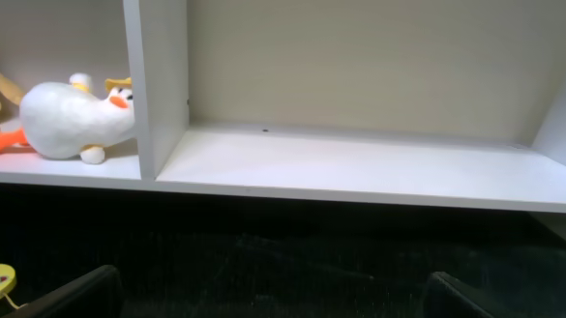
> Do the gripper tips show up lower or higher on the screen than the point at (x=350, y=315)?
Higher
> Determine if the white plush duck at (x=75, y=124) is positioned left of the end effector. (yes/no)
Yes
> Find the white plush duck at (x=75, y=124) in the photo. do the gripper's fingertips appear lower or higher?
Lower
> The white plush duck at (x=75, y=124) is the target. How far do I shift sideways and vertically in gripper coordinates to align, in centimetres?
left by 20.1 and down by 2.9
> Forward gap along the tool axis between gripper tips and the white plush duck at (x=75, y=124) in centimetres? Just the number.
22.5
